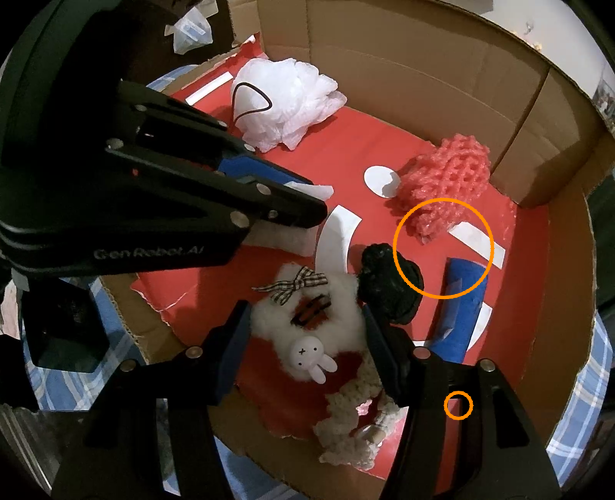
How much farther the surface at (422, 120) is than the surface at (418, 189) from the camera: 5.3 cm.
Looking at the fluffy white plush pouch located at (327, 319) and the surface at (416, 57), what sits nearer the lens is the fluffy white plush pouch located at (327, 319).
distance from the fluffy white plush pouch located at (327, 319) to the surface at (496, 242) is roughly 15.4 cm
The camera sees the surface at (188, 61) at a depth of 87.0 cm.
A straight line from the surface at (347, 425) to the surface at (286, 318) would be 6.4 cm long.
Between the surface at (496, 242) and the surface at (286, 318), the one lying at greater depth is the surface at (496, 242).
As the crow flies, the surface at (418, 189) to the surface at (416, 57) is 12.2 cm.
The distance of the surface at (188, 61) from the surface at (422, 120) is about 133.5 cm.
